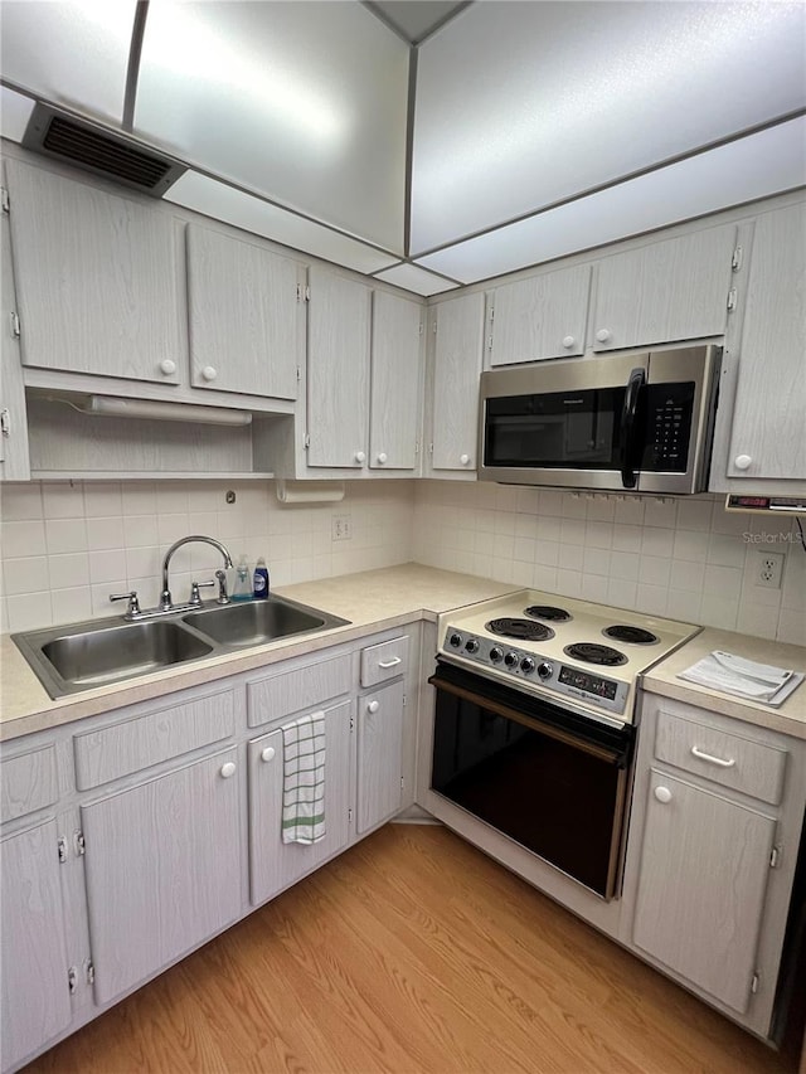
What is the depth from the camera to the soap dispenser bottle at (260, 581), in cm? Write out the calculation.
Edge pixels: (261, 557), (261, 599)
True span across the line of sight ≈ 17.0 cm
Apparent span = 599 - 557 = 42 px
Focal length ≈ 520 px
Distance = focal length · true span / apparent span = 520 · 17.0 / 42 = 210.5 cm
